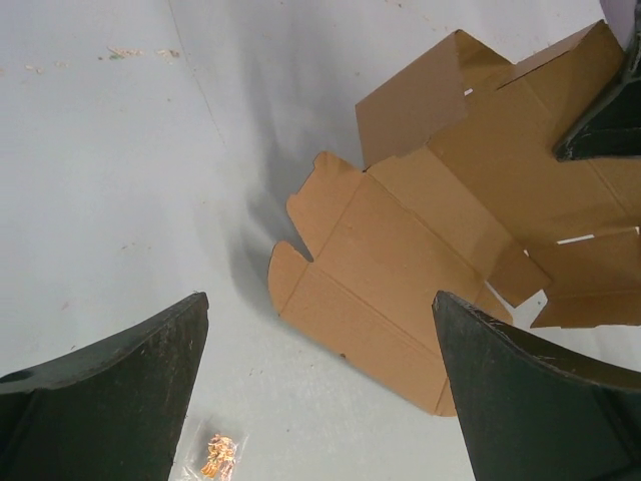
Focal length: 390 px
The estimated depth of point x=616, y=65 from the camera is 21.1 centimeters.
The distance between the lens and point x=610, y=162 is 26.1 centimeters.
Point x=464, y=332 appears at a camera distance of 11.7 centimeters.
Measured from the camera, point x=40, y=183 is 25.7 centimeters away.
The depth of point x=591, y=80 is 22.0 centimeters.
distance from point x=40, y=183 to point x=610, y=162 is roughly 38.4 centimeters
Measured in 3D, the distance from point x=616, y=65 to point x=591, y=80 is 1.2 centimeters.
The z-distance from the camera to point x=293, y=163 is 33.6 centimeters.
